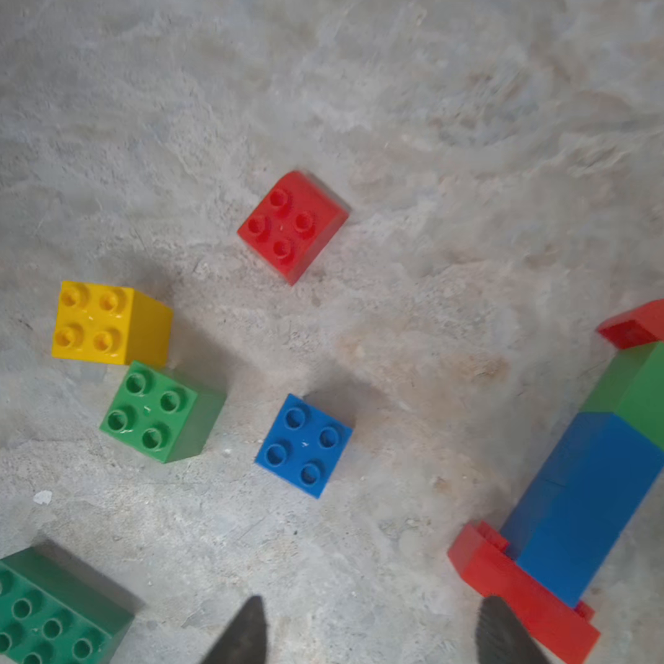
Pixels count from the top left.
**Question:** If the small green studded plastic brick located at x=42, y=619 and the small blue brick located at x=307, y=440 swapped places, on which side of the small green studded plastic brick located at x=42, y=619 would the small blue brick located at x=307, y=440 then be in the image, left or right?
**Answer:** left

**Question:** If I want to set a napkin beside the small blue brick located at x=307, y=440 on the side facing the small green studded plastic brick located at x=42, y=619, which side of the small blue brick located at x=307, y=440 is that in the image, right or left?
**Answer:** left

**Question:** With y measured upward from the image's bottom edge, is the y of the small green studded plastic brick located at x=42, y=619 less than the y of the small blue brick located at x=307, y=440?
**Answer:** yes

